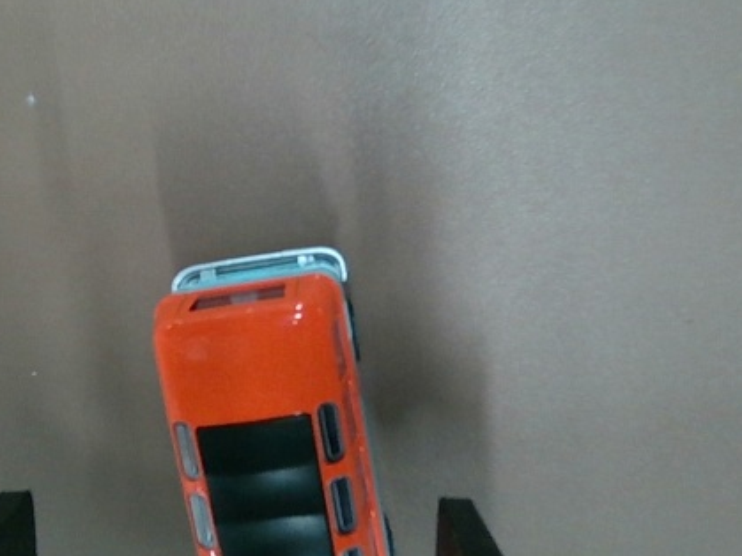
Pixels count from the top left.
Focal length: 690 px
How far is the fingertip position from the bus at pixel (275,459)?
2 cm
